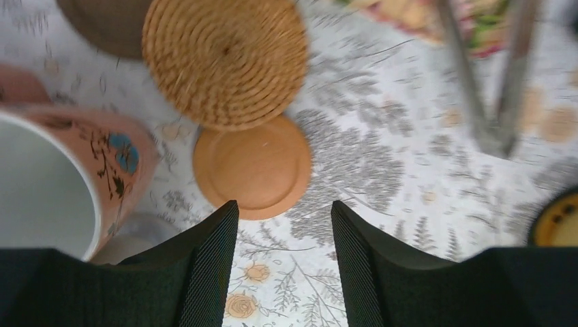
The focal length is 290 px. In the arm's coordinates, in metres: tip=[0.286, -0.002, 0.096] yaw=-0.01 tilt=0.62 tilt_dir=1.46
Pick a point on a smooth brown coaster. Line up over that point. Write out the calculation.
Smooth brown coaster: at (252, 167)
Spot straight below the gripper: (280, 164)
Offset right in the picture: about -0.021 m
Offset up in the picture: about -0.002 m
Picture right, in the arm's axes = (cos(yaw), sin(yaw)) = (cos(-0.01), sin(-0.01)) = (1.000, -0.010)
Picture up, in the arm's axes = (-sin(yaw), cos(yaw)) = (0.010, 1.000)
Move = offset right * picture right + offset up * picture up = -0.021 * (1.000, -0.010) + (-0.002) * (0.010, 1.000) = (-0.021, -0.002) m
Goal = tip + move = (0.286, -0.002) + (-0.021, -0.002) = (0.265, -0.004) m
Distance to move = sqrt((-0.021)^2 + (-0.002)^2) = 0.021 m
Lined up already (within 0.02 m)? 0.021 >= 0.02, so no
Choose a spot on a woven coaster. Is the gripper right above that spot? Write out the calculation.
Woven coaster: at (225, 61)
Spot straight below the gripper: (280, 164)
Offset right in the picture: about -0.037 m
Offset up in the picture: about 0.075 m
Picture right, in the arm's axes = (cos(yaw), sin(yaw)) = (cos(-0.01), sin(-0.01)) = (1.000, -0.010)
Picture up, in the arm's axes = (-sin(yaw), cos(yaw)) = (0.010, 1.000)
Move = offset right * picture right + offset up * picture up = -0.037 * (1.000, -0.010) + 0.075 * (0.010, 1.000) = (-0.036, 0.075) m
Goal = tip + move = (0.286, -0.002) + (-0.036, 0.075) = (0.250, 0.073) m
Distance to move = sqrt((-0.036)^2 + 0.075^2) = 0.083 m
Lined up (within 0.02 m)? 0.083 >= 0.02, so no
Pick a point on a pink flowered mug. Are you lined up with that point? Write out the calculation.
Pink flowered mug: at (41, 184)
Spot straight below the gripper: (280, 164)
Offset right in the picture: about -0.141 m
Offset up in the picture: about 0.003 m
Picture right, in the arm's axes = (cos(yaw), sin(yaw)) = (cos(-0.01), sin(-0.01)) = (1.000, -0.010)
Picture up, in the arm's axes = (-sin(yaw), cos(yaw)) = (0.010, 1.000)
Move = offset right * picture right + offset up * picture up = -0.141 * (1.000, -0.010) + 0.003 * (0.010, 1.000) = (-0.141, 0.004) m
Goal = tip + move = (0.286, -0.002) + (-0.141, 0.004) = (0.145, 0.002) m
Distance to move = sqrt((-0.141)^2 + 0.004^2) = 0.141 m
Lined up (within 0.02 m)? 0.141 >= 0.02, so no
